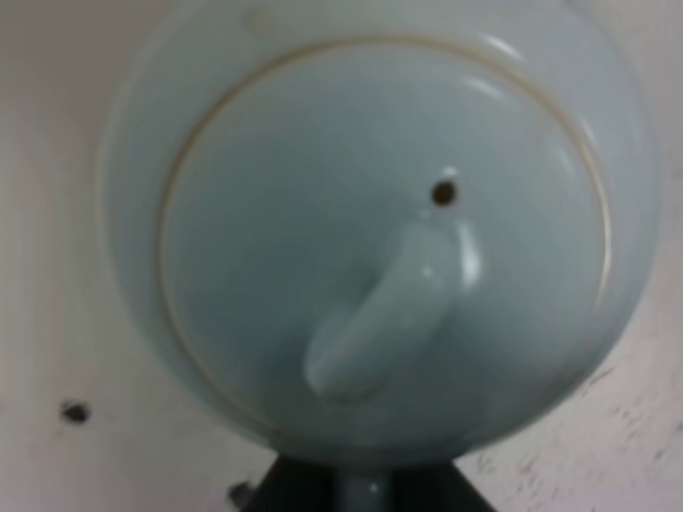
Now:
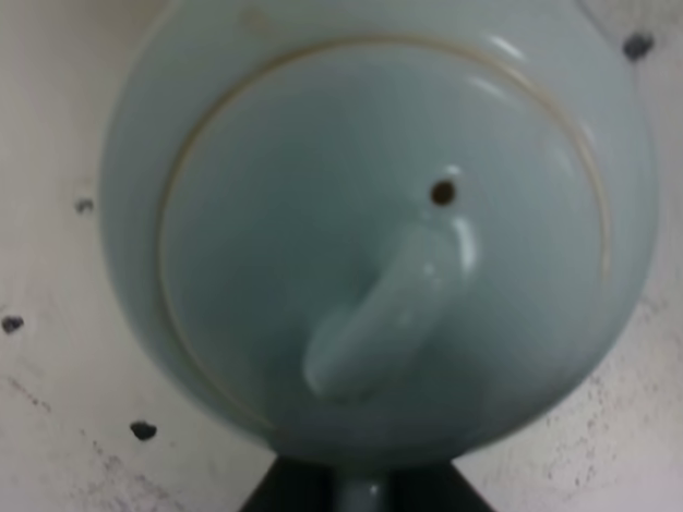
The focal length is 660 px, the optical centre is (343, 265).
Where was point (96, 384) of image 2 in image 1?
out of view
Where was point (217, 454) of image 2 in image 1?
out of view
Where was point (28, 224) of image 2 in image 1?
out of view
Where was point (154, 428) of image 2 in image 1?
out of view
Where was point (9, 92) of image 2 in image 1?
out of view
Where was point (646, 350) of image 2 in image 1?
[589, 429]
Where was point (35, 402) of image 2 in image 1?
out of view
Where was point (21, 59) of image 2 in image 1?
out of view
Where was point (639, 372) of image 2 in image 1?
[583, 455]
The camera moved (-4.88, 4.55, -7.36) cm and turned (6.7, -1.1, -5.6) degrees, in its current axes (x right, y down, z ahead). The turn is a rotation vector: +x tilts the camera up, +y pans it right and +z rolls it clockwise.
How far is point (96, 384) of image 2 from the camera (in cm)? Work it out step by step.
Match in image 1: out of view, so can't triangulate
Estimated depth: about 30.2 cm
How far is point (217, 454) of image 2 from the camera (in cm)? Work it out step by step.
Match in image 1: out of view, so can't triangulate
Estimated depth: about 30.1 cm
